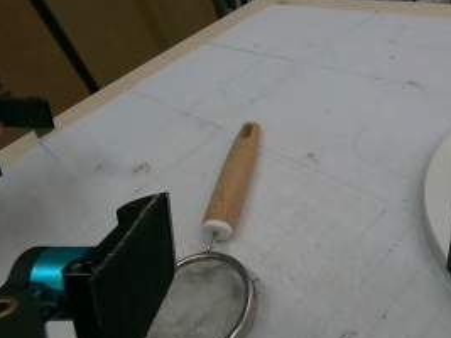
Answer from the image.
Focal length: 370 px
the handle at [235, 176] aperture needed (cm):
2
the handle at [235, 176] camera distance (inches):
11
